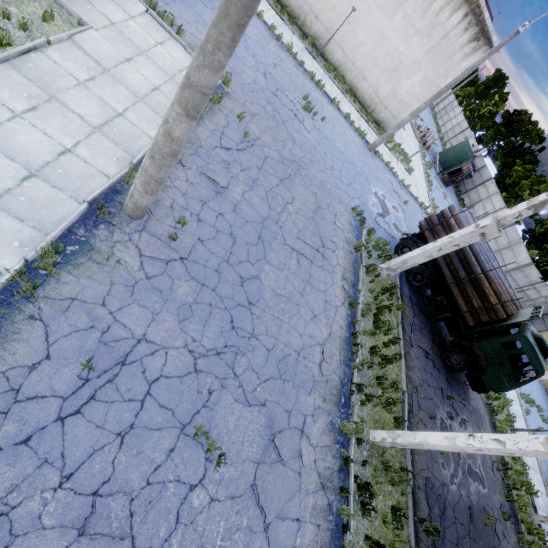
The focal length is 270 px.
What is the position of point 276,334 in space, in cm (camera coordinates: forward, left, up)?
(786, -6, -173)

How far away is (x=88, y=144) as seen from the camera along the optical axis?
21.1 feet

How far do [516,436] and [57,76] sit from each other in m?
13.6

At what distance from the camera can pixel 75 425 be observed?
14.7 feet

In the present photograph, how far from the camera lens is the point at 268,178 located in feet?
34.3

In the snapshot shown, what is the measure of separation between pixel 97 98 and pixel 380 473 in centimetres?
1324

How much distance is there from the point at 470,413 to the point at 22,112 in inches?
795

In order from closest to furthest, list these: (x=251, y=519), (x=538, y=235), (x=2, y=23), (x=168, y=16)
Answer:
(x=251, y=519)
(x=2, y=23)
(x=168, y=16)
(x=538, y=235)

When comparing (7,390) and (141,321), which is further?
(141,321)

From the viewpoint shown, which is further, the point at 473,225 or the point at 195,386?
the point at 473,225

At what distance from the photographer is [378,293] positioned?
12336mm

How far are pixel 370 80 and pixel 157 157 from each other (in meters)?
22.4

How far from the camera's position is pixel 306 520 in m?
6.37

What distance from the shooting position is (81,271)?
5.38 metres

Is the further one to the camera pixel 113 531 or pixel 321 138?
pixel 321 138

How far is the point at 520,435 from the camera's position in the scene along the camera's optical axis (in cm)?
614

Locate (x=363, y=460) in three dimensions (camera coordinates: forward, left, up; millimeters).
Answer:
(8109, -2648, -5512)

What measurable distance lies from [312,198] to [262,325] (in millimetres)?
6711

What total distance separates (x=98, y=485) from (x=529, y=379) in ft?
50.3

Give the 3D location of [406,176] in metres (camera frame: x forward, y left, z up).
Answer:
(22.92, -11.07, 8.13)

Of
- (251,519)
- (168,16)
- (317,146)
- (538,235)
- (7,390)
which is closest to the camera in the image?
(7,390)

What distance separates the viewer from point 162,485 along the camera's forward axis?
4914 mm

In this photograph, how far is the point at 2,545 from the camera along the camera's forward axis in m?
3.62
